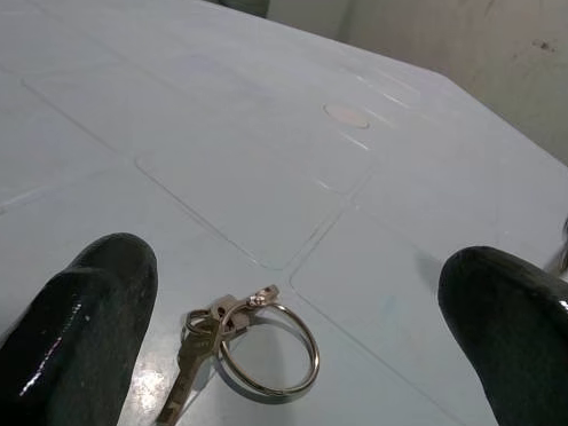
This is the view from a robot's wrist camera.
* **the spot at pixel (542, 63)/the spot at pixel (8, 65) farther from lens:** spot at pixel (542, 63)
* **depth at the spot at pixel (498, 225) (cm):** 35.7
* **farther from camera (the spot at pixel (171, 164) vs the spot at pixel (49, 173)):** spot at pixel (171, 164)
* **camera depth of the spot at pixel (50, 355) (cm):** 5.9
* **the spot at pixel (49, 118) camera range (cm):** 26.3
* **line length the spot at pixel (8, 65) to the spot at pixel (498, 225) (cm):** 36.7
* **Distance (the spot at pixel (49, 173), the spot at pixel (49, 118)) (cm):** 6.1
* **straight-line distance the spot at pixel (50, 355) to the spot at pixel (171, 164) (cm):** 21.5
